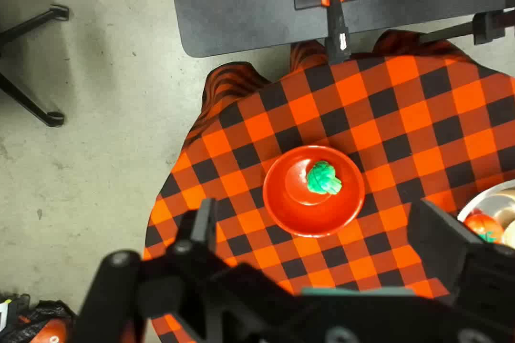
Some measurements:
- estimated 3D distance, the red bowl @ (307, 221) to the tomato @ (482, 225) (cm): 28.3
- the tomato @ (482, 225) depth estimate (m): 0.574
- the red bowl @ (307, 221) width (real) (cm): 16.9
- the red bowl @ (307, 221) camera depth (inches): 25.0
